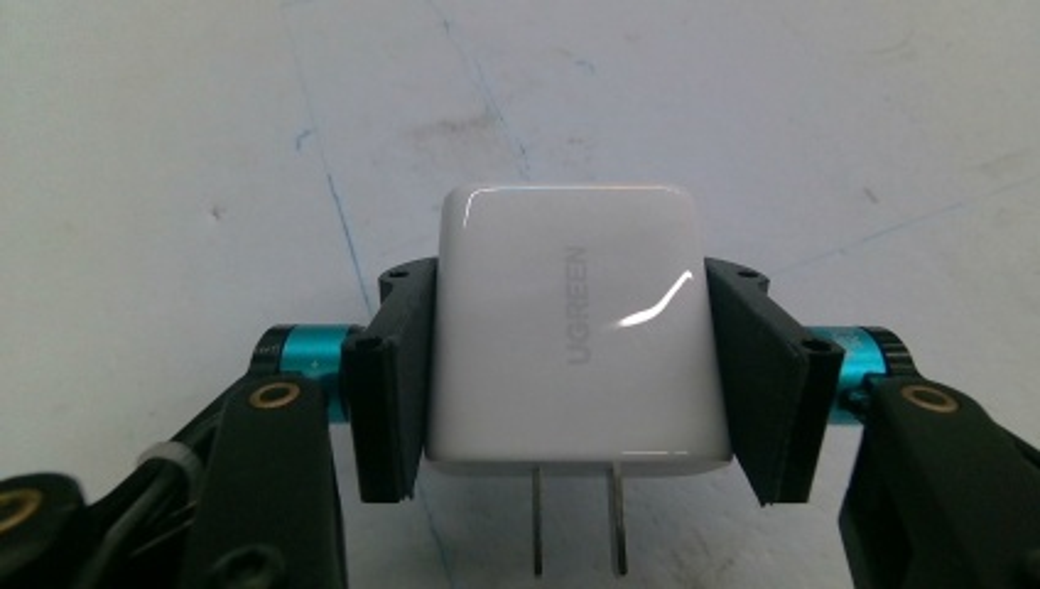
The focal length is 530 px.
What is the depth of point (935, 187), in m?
0.16
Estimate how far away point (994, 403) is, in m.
0.13
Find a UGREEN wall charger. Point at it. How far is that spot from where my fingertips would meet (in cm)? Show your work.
Where the fingertips would meet: pixel (565, 329), depth ~ 11.4 cm
UGREEN wall charger: pixel (580, 388), depth ~ 8.7 cm
Forward = object depth - fingertip depth = 8.7 - 11.4 = -2.7 cm
Right of the fingertips ~ 0.0 cm
Down from the fingertips ~ 0.8 cm
Straight-line distance = sqrt(forward**2 + right**2 + down**2) = sqrt((-2.7)**2 + 0.0**2 + 0.8**2) = 2.8 cm
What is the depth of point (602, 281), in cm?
9.5
